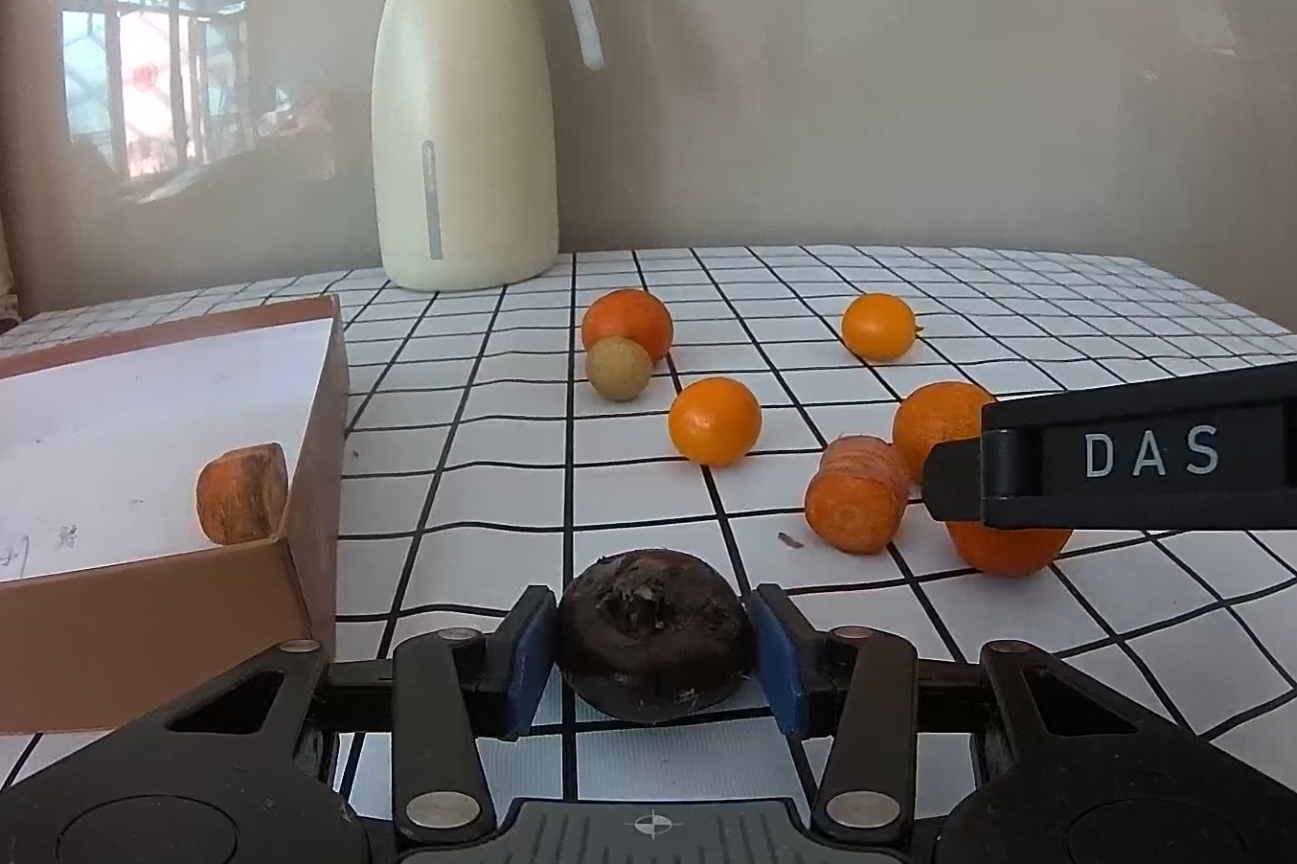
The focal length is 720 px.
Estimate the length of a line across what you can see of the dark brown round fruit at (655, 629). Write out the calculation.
Physical span ≈ 3.4 cm
Endpoints: (655, 549), (655, 722)
Span in the image = 722 - 549 = 173 px
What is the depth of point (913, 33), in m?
0.537
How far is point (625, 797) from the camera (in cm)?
12.8
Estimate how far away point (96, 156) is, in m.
0.505
